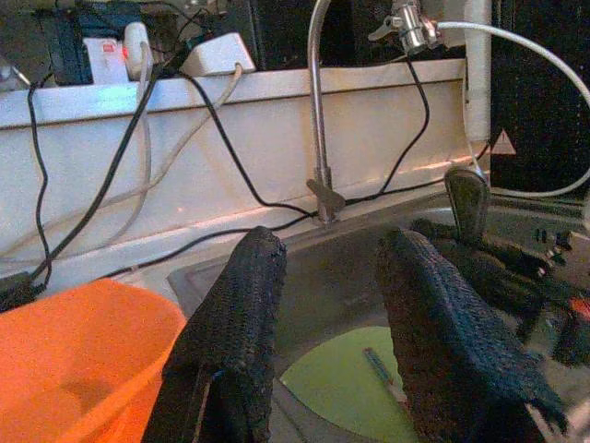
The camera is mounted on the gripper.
How far into the scene is pixel (339,159), counting from the camera? Tell me briefly. I'd estimate 66.1 cm.
Is pixel (236,43) nearer the camera than pixel (258,26) is? Yes or no? Yes
is pixel (375,222) behind pixel (100,266) depth-wise
Yes or no? Yes
Checking: how far is the curved tap at (318,102) from my camera right now? Tell me briefly. 54.7 cm.
Pixel (324,225) — depth? Tell me briefly. The depth is 59.1 cm.
Could you estimate how far pixel (186,377) is from the camera? Tell me briefly. It's 6.1 cm away.
